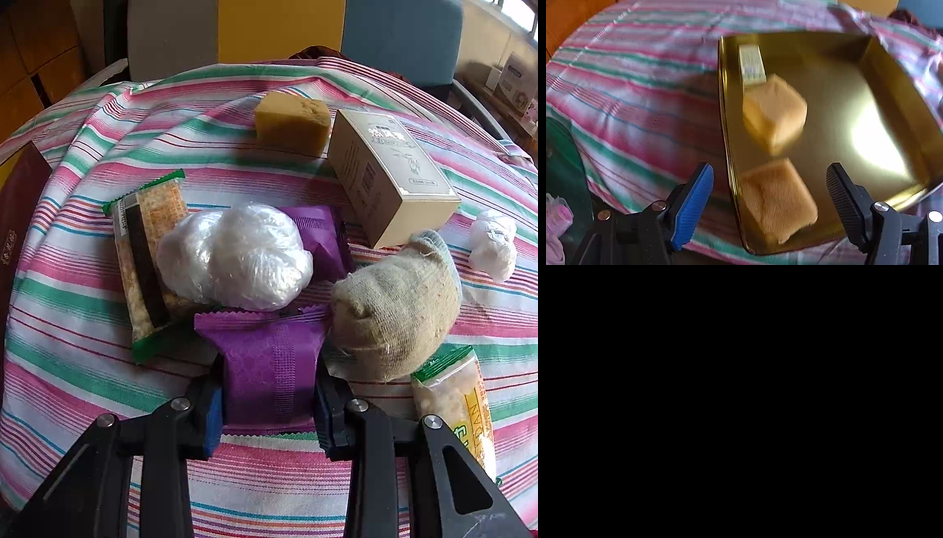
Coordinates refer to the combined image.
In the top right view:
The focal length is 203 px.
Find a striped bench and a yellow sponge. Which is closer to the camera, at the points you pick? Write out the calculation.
Striped bench: at (635, 64), depth ≈ 29.9 cm
Yellow sponge: at (773, 112), depth ≈ 21.4 cm
Comparison: 21.4 < 29.9
Closer to the camera: yellow sponge
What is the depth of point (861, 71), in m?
0.329
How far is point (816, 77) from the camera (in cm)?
30.6
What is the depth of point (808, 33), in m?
0.303
